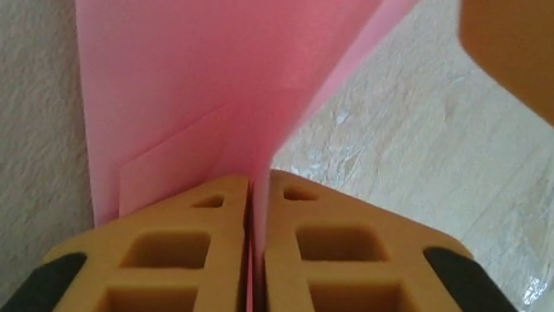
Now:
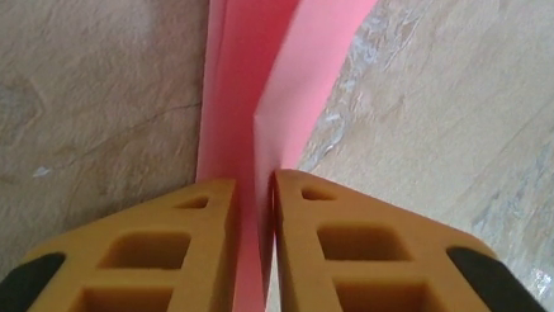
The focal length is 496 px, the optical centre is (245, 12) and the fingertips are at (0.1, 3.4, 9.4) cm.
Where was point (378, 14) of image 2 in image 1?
[318, 159]
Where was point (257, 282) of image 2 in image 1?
out of view
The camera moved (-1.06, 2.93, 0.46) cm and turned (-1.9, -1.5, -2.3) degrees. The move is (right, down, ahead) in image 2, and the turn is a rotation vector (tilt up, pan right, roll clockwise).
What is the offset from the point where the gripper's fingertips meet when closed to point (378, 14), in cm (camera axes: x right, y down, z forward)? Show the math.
In image 1: (318, 159)
Lens distortion: small
Corrected for the turn = (318, 159) rotated by (1.9, 1.5, 2.3) degrees = (325, 145)
Shift in y = 145 - 14 = 131 px
Pixels from centre = 145 - 12 = 133 px
Depth = (focal length * move down - pixels from centre * move ahead) / shift = (496 * 2.93 - 133 * 0.46) / 131 = (1453.28 - 61.18) / 131 = 1392.1 / 131 = 10.6 cm
Right of the camera = (x - centre x) * depth / focal length = (378 - 245) * 10.6 / 496 = 2.8 cm
Down from the camera = (y - centre y) * depth / focal length = (14 - 12) * 10.6 / 496 = 0.0 cm
From the fingertips = (right, down, depth) - fingertips = (2.8, 0.0, 10.6) - (0.1, 3.4, 9.4) = (2.7, -3.4, 1.2) cm
Between the fingers? no
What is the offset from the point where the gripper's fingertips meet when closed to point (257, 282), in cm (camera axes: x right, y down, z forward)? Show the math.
In image 1: out of view, so can't triangulate
Depth ~ 9.0 cm
Right of the camera = (x - centre x) * depth / focal length = (257 - 245) * 9.0 / 496 = 0.2 cm
Down from the camera = (y - centre y) * depth / focal length = (282 - 12) * 9.0 / 496 = 4.9 cm
From the fingertips = (right, down, depth) - fingertips = (0.2, 4.9, 9.0) - (0.1, 3.4, 9.4) = (0.1, 1.5, -0.4) cm
Between the fingers? maybe
